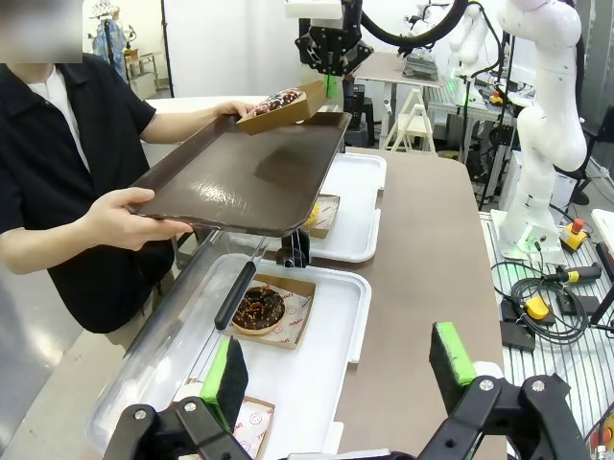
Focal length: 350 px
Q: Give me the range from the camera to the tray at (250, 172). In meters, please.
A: It's roughly 0.505 meters from the lens.
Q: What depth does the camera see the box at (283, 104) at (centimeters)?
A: Maybe 53.0 centimeters.
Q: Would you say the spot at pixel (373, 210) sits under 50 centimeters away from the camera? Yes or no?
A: no
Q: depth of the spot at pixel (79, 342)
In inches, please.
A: The camera is 59.9 inches from the spot at pixel (79, 342).
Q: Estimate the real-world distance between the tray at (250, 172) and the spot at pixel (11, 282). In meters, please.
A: About 2.466 meters.
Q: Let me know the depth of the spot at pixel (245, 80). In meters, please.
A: The depth is 2.487 meters.
